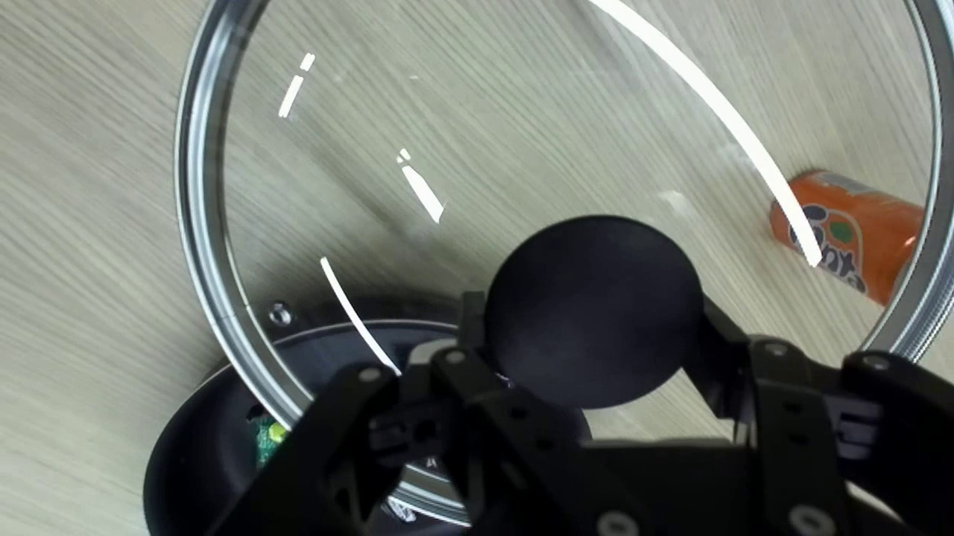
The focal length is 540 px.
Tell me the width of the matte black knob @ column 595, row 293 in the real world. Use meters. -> 0.057m
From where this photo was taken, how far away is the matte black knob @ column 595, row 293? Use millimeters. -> 143mm
